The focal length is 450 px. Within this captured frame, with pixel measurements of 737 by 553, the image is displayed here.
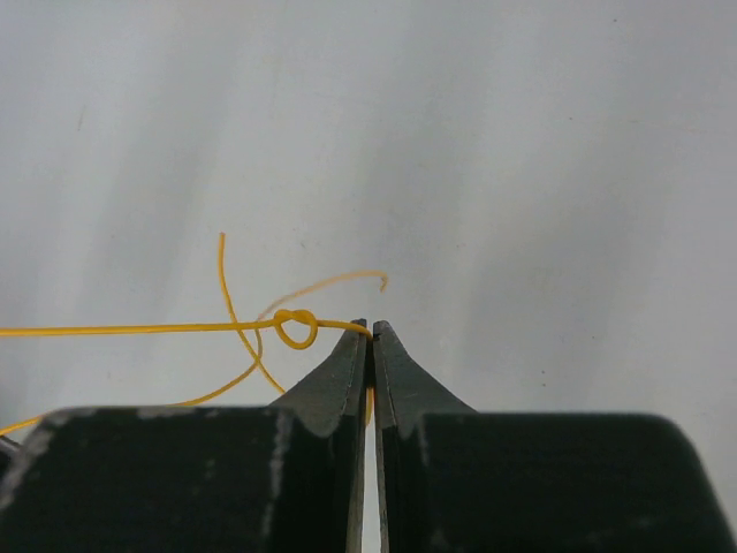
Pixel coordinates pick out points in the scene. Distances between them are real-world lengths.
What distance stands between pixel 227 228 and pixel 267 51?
0.501ft

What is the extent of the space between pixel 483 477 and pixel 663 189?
319 mm

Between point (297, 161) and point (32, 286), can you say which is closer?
point (297, 161)

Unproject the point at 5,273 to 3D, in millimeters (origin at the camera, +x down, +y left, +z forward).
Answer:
(-7, 368, 444)

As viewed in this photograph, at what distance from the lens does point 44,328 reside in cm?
42.5

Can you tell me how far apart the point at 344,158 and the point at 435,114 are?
0.076 metres

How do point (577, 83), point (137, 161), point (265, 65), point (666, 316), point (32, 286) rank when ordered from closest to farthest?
point (666, 316) → point (577, 83) → point (265, 65) → point (137, 161) → point (32, 286)

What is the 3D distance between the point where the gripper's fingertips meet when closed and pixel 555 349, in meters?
0.194

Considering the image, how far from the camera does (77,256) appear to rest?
41.9 cm

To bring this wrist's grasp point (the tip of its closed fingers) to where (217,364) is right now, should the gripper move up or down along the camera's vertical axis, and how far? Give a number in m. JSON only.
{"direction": "down", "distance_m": 0.053}

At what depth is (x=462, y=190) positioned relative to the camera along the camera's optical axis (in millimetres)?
322

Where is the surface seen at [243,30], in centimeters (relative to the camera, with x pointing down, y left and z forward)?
(-21.4, 11.2, 38.3)

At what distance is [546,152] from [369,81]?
0.475 feet

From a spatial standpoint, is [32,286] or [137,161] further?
[32,286]

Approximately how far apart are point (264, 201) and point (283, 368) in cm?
13.5

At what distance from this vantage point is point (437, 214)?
1.071 ft

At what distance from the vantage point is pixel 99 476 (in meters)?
0.031

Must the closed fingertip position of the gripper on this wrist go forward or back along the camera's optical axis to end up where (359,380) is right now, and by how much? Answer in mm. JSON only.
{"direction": "back", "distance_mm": 53}

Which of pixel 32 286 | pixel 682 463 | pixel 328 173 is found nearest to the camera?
pixel 682 463

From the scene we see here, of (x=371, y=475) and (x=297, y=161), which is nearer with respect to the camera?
(x=371, y=475)

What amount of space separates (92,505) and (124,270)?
1.396 ft

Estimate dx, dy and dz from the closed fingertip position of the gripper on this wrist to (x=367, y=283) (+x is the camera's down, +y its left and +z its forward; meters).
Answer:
(-0.014, 0.003, 0.188)

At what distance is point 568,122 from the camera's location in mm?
305

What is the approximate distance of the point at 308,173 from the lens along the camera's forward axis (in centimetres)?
35.7

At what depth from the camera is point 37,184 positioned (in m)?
0.440

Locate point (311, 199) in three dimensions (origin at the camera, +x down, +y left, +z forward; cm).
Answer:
(-6.3, 4.9, 35.5)

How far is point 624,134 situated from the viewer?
29.4cm
